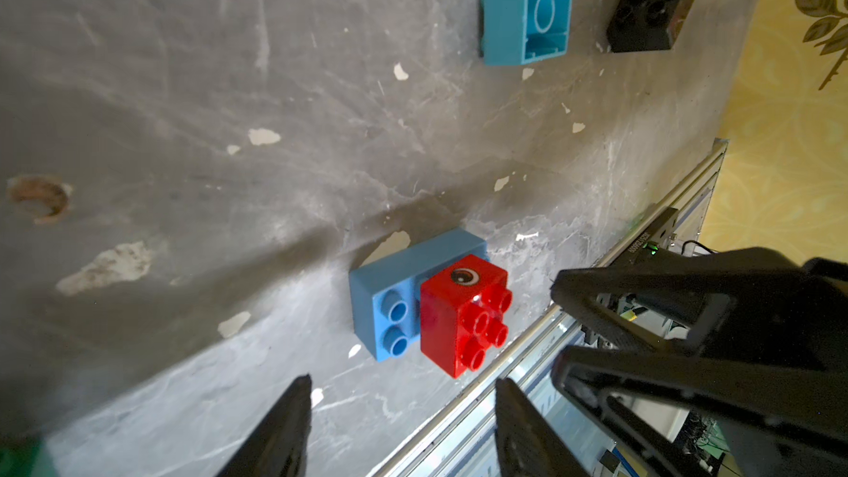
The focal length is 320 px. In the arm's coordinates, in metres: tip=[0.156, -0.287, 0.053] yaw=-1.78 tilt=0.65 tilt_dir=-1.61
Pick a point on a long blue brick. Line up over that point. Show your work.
Long blue brick: pixel (384, 294)
Spot straight below the gripper: (329, 312)
Gap right in the image ≈ 0.015 m
Gap up in the image ≈ 0.012 m
Image right, in the arm's axes = (cos(yaw), sin(yaw)) = (cos(-1.78), sin(-1.78)) = (-0.208, -0.978)
Image up, in the arm's axes = (-sin(yaw), cos(yaw)) = (0.978, -0.208)
Move = gap right × image right + gap up × image up = 0.015 × (-0.208, -0.978) + 0.012 × (0.978, -0.208) = (0.009, -0.017) m
New position = tip + move = (0.156, -0.287) + (0.009, -0.017) = (0.165, -0.304) m
Distance to move = √(0.009² + (-0.017)²) = 0.019 m
Already lined up (within 0.02 m)? 0.019 < 0.02, so yes
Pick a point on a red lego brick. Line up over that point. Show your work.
Red lego brick: pixel (465, 313)
Spot straight below the gripper: (329, 312)
Gap right in the image ≈ 0.033 m
Gap up in the image ≈ 0.010 m
Image right, in the arm's axes = (cos(yaw), sin(yaw)) = (cos(-1.78), sin(-1.78)) = (-0.208, -0.978)
Image up, in the arm's axes = (-sin(yaw), cos(yaw)) = (0.978, -0.208)
Move = gap right × image right + gap up × image up = 0.033 × (-0.208, -0.978) + 0.010 × (0.978, -0.208) = (0.003, -0.034) m
New position = tip + move = (0.156, -0.287) + (0.003, -0.034) = (0.159, -0.321) m
Distance to move = √(0.003² + (-0.034)²) = 0.034 m
Already lined up (within 0.02 m)? 0.034 ≥ 0.02, so no
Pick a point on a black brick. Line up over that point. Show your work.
Black brick: pixel (650, 11)
Spot straight below the gripper: (329, 312)
Gap right in the image ≈ 0.198 m
Gap up in the image ≈ 0.117 m
Image right, in the arm's axes = (cos(yaw), sin(yaw)) = (cos(-1.78), sin(-1.78)) = (-0.208, -0.978)
Image up, in the arm's axes = (-sin(yaw), cos(yaw)) = (0.978, -0.208)
Move = gap right × image right + gap up × image up = 0.198 × (-0.208, -0.978) + 0.117 × (0.978, -0.208) = (0.073, -0.218) m
New position = tip + move = (0.156, -0.287) + (0.073, -0.218) = (0.229, -0.505) m
Distance to move = √(0.073² + (-0.218)²) = 0.230 m
Already lined up (within 0.02 m)? 0.230 ≥ 0.02, so no
